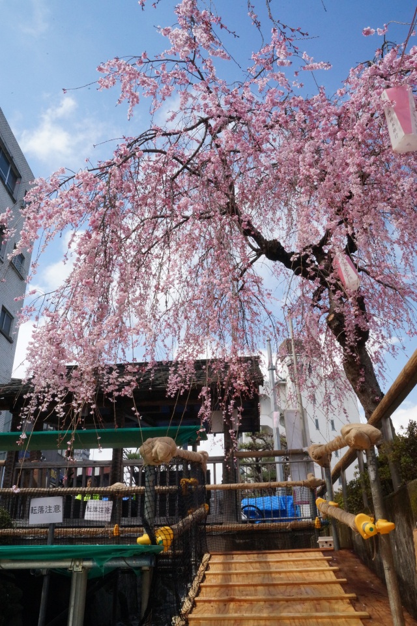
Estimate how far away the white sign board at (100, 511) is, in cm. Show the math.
Edge pixels: (85, 510), (112, 510)
Real size ≈ 34.6 cm
Size in pixels = 112 − 85 = 27 px
Focal length ≈ 460 px
Depth = focal length × real size ÷ size in pixels = 460 × 34.6 ÷ 27 = 589.5 cm
